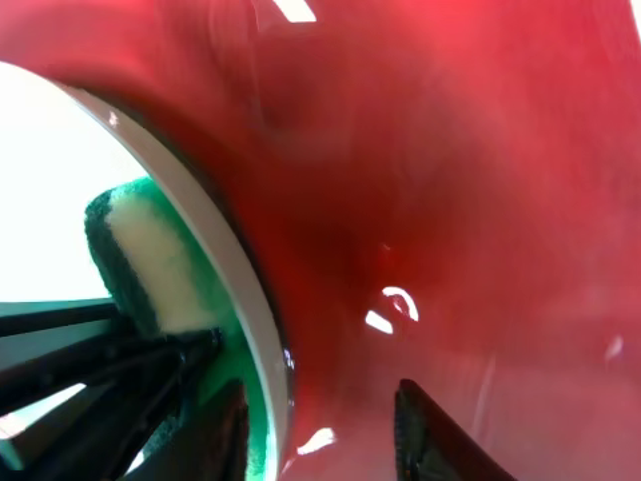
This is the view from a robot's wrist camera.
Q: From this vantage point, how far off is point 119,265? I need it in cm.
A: 10.9 cm
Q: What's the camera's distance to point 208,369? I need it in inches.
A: 5.0 in
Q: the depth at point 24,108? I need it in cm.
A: 14.4 cm
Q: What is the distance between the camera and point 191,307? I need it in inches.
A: 4.5 in
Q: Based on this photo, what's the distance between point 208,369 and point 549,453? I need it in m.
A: 0.091 m
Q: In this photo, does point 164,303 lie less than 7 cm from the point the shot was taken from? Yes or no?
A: no
